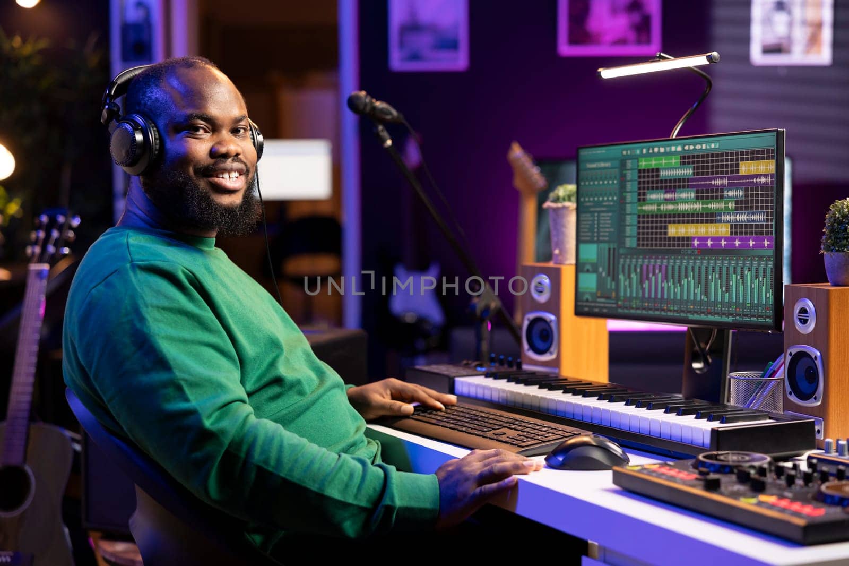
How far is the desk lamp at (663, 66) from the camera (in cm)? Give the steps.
Opposite edges: (601, 78), (711, 78)
Physical size parallel to the image plane ~ 22.0 cm
Size in pixels = 711 - 601 = 110 px
Focal length ~ 850 px
Depth = focal length * physical size / size in pixels = 850 * 22.0 / 110 = 170.0 cm
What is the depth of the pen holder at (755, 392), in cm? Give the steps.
Opposite edges: (729, 386), (783, 394)
Physical size parallel to the image plane ~ 10.0 cm
Size in pixels = sqrt((783 - 729)**2 + (394 - 386)**2) = 55 px
Depth = focal length * physical size / size in pixels = 850 * 10.0 / 55 = 154.5 cm
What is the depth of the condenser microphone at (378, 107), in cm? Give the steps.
Opposite edges: (348, 96), (401, 123)
Physical size parallel to the image plane ~ 13.8 cm
Size in pixels = sqrt((401 - 348)**2 + (123 - 96)**2) = 59 px
Depth = focal length * physical size / size in pixels = 850 * 13.8 / 59 = 198.8 cm
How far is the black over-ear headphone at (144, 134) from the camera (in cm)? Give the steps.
Opposite edges: (103, 123), (254, 123)
Physical size parallel to the image plane ~ 23.9 cm
Size in pixels = 254 - 103 = 151 px
Depth = focal length * physical size / size in pixels = 850 * 23.9 / 151 = 134.5 cm
